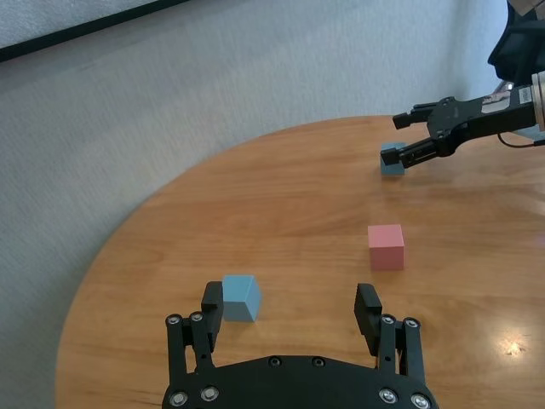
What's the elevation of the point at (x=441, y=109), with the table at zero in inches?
Its height is 2.8 in.
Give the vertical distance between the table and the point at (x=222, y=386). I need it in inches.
It's 6.1 in up.
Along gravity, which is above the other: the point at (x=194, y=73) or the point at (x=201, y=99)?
The point at (x=194, y=73) is higher.
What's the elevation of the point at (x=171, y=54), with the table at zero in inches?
It's 7.0 in up.
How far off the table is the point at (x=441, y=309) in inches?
Its height is 0.0 in.
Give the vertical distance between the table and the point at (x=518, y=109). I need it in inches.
It's 3.2 in up.
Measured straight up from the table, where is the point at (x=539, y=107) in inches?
Its height is 3.3 in.
